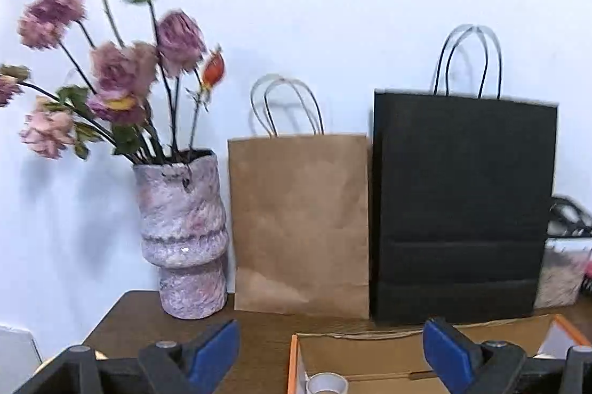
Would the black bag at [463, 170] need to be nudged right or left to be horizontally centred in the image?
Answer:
Left
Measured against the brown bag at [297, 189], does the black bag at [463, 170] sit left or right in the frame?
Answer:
Right
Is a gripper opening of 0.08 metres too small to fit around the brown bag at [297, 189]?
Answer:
Yes
